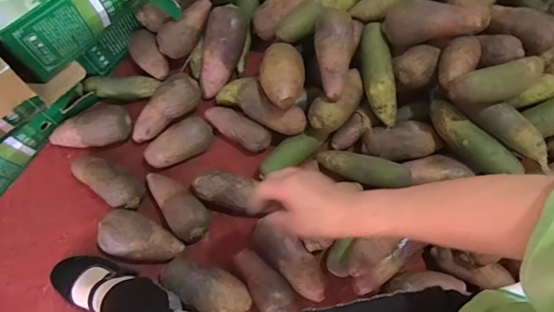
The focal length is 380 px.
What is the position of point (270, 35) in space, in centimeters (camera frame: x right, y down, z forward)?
(-1.4, -25.6, 81.0)

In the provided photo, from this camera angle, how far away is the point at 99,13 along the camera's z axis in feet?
2.26

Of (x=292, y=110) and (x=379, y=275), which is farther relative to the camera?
(x=292, y=110)

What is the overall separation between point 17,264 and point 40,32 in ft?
1.48

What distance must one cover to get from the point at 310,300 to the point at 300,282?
3.8 centimetres

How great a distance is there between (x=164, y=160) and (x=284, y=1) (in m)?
0.40

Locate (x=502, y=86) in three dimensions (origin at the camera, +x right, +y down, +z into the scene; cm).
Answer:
(35.6, -11.0, 60.5)

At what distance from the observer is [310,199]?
0.40 meters

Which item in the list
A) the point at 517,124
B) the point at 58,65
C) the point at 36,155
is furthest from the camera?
the point at 36,155

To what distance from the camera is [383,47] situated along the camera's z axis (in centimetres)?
73.9

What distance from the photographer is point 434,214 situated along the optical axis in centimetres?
35.1

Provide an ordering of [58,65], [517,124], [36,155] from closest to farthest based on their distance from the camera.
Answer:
[517,124]
[58,65]
[36,155]

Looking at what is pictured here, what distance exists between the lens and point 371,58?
74.0 cm

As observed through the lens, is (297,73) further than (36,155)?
No

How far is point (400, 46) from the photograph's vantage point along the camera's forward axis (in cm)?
72.9

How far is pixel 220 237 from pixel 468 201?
20.25 inches

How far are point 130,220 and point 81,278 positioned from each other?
124 mm

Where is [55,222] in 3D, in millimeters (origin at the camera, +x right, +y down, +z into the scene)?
(-448, 135, 772)

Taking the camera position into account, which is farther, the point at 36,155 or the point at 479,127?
the point at 36,155

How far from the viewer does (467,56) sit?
26.02 inches

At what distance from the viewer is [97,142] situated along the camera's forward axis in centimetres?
78.7

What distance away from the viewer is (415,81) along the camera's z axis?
2.326ft

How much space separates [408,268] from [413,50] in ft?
1.37
